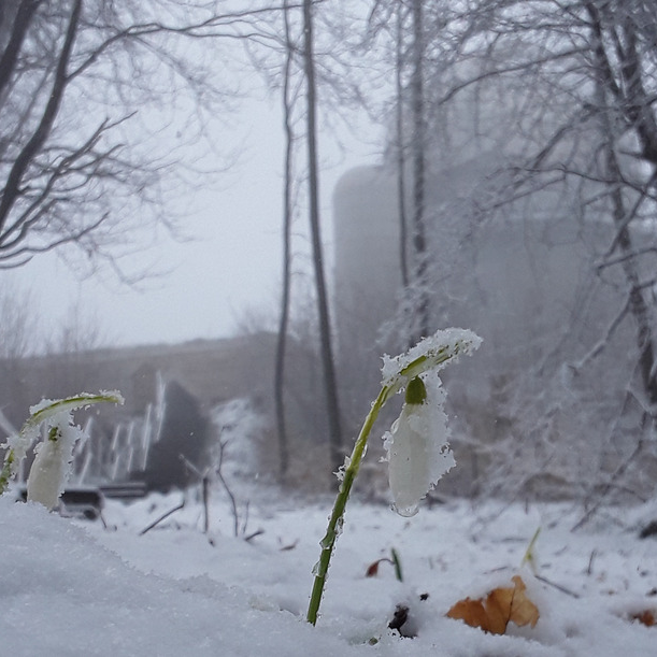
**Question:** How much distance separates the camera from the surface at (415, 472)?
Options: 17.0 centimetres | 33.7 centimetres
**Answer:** 17.0 centimetres

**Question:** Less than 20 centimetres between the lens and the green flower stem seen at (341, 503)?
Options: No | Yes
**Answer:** Yes

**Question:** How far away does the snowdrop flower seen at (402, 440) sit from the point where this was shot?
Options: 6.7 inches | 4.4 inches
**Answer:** 6.7 inches

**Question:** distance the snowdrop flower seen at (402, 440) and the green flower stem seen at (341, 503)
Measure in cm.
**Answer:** 1.5 centimetres

